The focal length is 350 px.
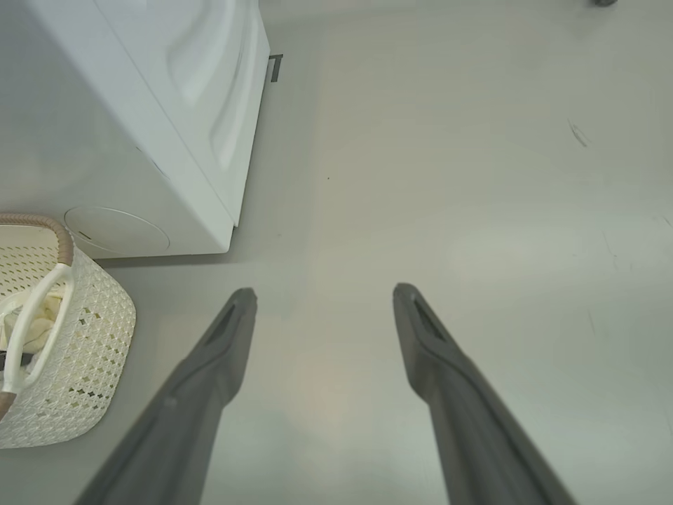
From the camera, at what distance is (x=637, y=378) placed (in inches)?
13.03

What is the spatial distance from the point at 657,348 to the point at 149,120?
1.670ft

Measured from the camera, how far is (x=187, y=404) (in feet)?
0.228

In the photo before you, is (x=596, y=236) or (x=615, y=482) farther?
(x=596, y=236)

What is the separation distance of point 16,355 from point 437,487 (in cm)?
35.9

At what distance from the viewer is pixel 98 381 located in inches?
13.60

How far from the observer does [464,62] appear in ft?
1.889

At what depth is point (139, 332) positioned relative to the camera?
0.416m

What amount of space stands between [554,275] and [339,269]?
237 mm

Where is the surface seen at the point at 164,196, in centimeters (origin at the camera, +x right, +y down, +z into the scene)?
(-16.1, -5.2, 32.0)

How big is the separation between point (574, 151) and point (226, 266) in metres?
0.478

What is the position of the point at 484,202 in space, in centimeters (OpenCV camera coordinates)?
(18.4, -6.3, 44.4)

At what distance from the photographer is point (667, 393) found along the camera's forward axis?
1.055 ft

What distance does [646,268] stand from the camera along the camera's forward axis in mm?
378

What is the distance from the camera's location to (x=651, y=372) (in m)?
0.332

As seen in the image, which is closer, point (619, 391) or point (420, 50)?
point (619, 391)

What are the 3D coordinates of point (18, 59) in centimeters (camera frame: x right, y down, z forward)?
(-19.3, -11.7, 19.7)

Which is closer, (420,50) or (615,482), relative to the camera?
(615,482)

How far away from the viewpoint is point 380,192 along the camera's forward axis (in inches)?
18.60

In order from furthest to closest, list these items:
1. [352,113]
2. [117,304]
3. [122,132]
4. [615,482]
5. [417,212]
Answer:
[352,113], [417,212], [117,304], [615,482], [122,132]

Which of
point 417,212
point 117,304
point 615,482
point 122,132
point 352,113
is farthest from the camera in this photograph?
point 352,113

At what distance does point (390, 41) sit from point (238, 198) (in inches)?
16.62

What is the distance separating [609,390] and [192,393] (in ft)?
1.302
